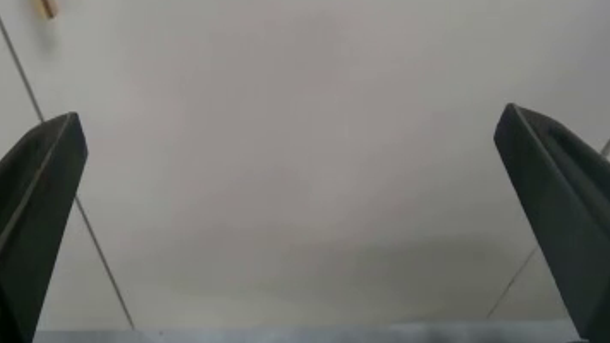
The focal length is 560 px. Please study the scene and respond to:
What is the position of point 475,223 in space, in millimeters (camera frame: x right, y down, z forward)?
(146, 44, 490)

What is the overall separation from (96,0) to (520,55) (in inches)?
9.62

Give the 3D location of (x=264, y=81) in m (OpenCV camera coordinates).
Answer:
(-0.024, -0.055, 0.336)

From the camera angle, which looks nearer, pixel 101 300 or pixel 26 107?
pixel 26 107

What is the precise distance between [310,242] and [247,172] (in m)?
0.12

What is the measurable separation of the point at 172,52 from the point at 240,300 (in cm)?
34.3

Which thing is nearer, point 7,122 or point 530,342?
point 7,122

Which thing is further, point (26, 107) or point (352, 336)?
point (352, 336)

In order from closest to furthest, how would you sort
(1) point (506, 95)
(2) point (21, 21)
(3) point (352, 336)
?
1. (2) point (21, 21)
2. (1) point (506, 95)
3. (3) point (352, 336)

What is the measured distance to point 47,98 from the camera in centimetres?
33.1

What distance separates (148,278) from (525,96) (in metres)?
0.37

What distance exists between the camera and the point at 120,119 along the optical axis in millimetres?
351

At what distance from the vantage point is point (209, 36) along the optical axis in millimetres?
305

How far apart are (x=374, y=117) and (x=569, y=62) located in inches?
4.74

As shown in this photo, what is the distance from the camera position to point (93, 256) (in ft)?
1.61

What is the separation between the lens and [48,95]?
0.33 m

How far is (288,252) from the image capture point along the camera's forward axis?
1.667ft

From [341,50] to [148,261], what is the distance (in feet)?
0.96

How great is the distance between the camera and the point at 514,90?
36.0 cm

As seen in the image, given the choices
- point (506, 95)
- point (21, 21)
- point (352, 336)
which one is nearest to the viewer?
point (21, 21)

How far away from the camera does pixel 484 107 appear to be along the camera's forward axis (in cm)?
37.1

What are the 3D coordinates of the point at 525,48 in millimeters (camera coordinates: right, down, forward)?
(129, -72, 333)

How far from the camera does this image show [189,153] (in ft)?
1.26
